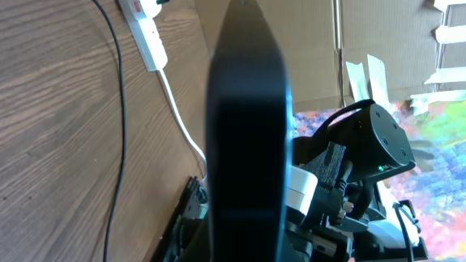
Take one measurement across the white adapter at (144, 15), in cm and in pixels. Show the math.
Real size ≈ 6.6 cm
Endpoints: (128, 22), (161, 9)
Apparent size = sqrt((161 - 128)^2 + (22 - 9)^2) = 35 px
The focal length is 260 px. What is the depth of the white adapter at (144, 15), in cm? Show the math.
Depth = focal length * real size / apparent size = 260 * 6.6 / 35 = 49.0 cm
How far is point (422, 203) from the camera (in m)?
1.156
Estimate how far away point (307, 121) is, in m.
0.994
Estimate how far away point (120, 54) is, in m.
0.457
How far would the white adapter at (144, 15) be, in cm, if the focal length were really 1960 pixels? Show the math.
Depth = focal length * real size / apparent size = 1960 * 6.6 / 35 = 369.6 cm
